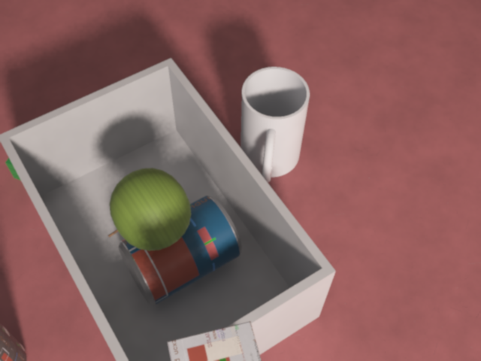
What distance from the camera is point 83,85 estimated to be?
80.6 centimetres

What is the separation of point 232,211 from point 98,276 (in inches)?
6.56

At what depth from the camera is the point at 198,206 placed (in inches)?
24.76

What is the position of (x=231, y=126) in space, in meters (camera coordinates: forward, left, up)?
(0.774, 0.012, 0.068)

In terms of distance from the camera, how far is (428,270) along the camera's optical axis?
673mm

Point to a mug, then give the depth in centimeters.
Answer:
(282,131), 65.8 centimeters

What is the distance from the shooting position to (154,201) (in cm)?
54.1

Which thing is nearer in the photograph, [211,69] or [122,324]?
[122,324]

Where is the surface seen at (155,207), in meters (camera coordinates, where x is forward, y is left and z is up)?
(0.541, 0.076, -0.024)

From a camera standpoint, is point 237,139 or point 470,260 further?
point 237,139

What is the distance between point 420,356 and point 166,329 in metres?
0.26

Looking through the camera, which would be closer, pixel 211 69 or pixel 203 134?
pixel 203 134

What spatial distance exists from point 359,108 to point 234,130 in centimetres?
16.6

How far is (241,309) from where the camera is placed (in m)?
0.64

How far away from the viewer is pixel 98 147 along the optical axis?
0.71 metres

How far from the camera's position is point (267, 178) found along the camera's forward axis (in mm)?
670

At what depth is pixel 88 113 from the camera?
652 millimetres

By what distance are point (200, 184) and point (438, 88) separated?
34.9 cm
